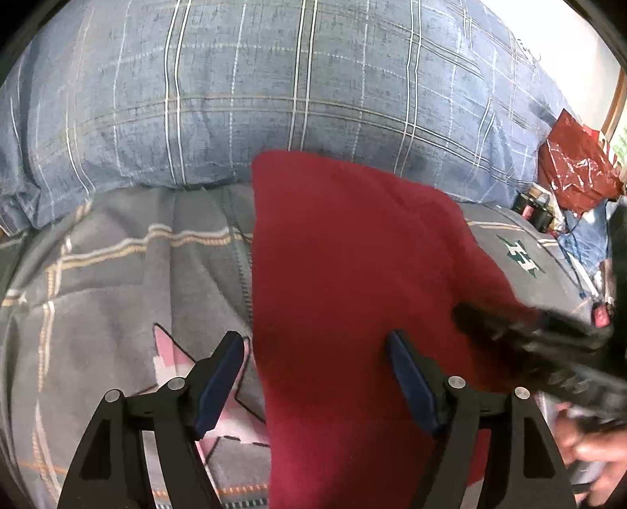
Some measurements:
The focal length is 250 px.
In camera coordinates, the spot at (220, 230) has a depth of 22.8cm.
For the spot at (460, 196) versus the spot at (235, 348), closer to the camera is the spot at (235, 348).
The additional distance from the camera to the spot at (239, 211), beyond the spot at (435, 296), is 10.8cm.
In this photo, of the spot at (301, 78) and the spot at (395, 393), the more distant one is the spot at (301, 78).
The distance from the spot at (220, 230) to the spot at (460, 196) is 40.3cm.
